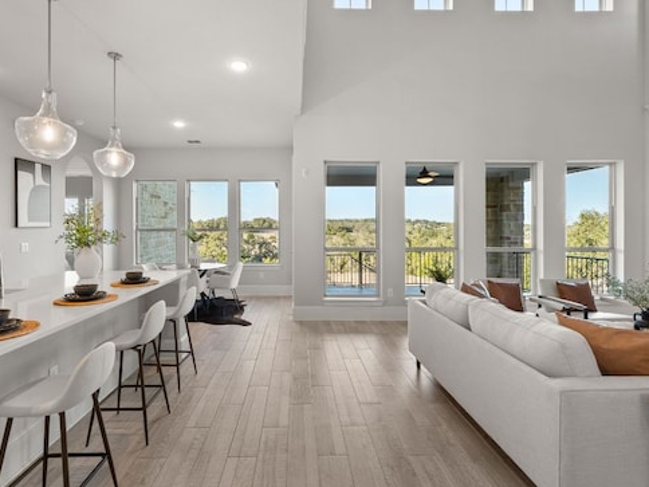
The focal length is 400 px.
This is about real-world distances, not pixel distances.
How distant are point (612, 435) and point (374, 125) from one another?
4649mm

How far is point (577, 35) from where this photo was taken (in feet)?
19.4

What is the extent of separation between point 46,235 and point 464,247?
5.82 m

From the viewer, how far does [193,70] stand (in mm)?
3779

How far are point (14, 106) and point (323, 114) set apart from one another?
3.90 m

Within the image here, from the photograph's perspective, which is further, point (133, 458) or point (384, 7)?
point (384, 7)

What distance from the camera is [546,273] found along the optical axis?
19.4 feet

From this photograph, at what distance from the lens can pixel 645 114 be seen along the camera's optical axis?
5.99m

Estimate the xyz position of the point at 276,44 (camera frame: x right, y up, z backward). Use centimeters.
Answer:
(-41, 169, -331)

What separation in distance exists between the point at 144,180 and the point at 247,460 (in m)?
6.51

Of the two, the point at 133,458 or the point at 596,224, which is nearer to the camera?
the point at 133,458

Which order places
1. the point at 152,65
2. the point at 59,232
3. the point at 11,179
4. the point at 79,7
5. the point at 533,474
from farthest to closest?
the point at 59,232
the point at 11,179
the point at 152,65
the point at 79,7
the point at 533,474

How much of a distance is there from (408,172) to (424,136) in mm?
554

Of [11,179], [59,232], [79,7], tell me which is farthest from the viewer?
[59,232]

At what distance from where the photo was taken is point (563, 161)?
5945 mm

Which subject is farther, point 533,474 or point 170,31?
point 170,31

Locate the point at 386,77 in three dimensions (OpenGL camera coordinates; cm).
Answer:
(87, 236, -566)

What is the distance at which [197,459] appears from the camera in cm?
225

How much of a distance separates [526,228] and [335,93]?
3.42 meters

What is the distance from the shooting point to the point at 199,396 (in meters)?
3.09

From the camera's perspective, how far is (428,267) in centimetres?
601

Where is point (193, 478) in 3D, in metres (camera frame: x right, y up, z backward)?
(-0.69, -1.23, -2.09)

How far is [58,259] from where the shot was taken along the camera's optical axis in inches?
214
